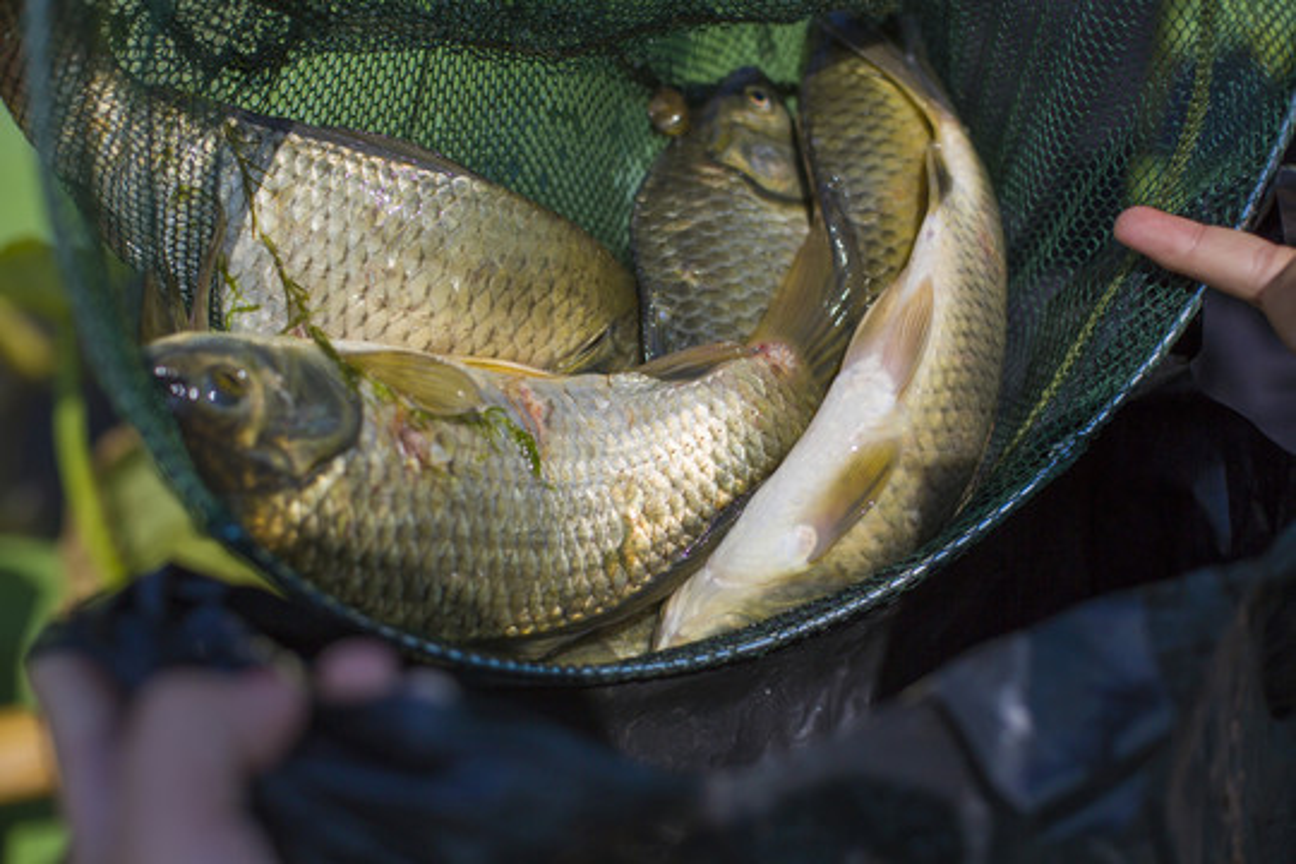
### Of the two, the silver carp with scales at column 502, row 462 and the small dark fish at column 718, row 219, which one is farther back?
small dark fish

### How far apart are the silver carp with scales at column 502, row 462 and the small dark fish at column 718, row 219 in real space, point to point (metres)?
0.166

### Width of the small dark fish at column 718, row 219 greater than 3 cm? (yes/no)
Yes.

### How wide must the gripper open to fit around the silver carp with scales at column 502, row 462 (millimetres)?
89

